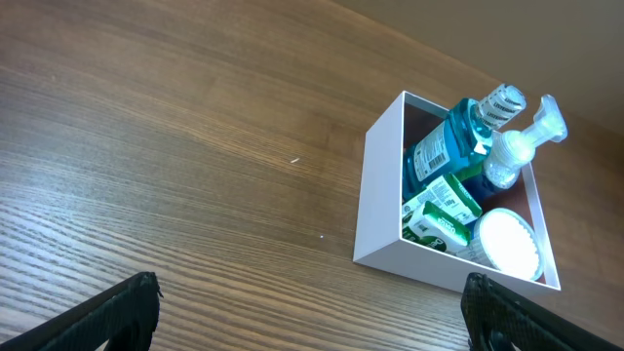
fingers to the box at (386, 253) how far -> 23.1 cm.
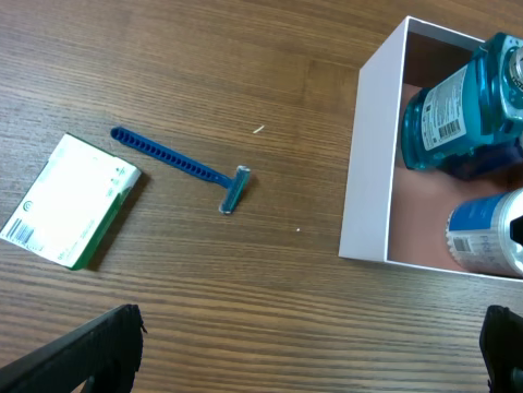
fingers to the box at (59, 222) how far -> 24.0 cm.
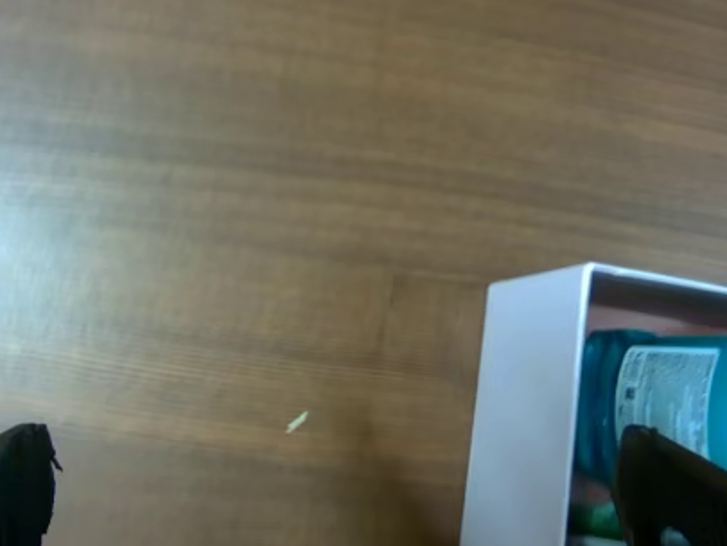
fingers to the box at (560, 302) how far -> 16.6 cm.
